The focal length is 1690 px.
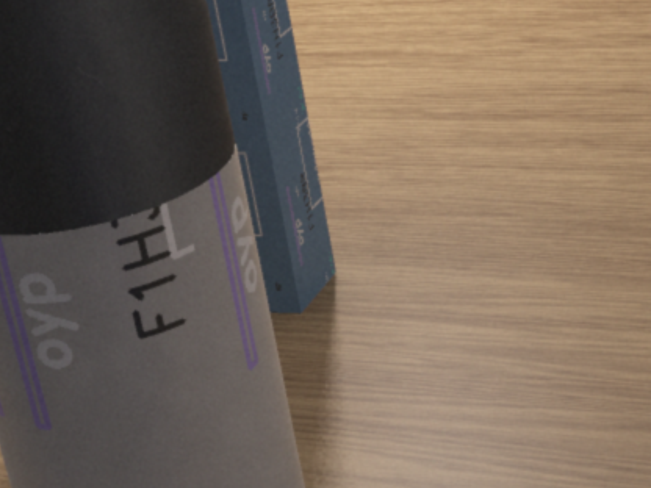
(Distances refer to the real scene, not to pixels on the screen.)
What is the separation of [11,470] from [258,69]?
9.57 inches

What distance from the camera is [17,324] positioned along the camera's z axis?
0.400 m

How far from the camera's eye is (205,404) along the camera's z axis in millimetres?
413

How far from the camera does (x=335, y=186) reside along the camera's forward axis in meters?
0.792

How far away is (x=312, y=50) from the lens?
994mm

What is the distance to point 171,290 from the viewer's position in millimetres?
399

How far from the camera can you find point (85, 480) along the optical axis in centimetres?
41.5

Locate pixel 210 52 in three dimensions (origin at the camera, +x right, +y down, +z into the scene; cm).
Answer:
(-2.7, -4.6, 40.3)

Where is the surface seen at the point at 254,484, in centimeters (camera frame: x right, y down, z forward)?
(-1.8, 6.1, 42.9)

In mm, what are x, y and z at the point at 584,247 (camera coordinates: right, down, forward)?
(106, 2, 686)

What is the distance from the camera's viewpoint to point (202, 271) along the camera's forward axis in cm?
40.3

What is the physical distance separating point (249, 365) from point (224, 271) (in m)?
0.027

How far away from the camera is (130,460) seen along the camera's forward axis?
1.348ft

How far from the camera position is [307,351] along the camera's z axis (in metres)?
0.643
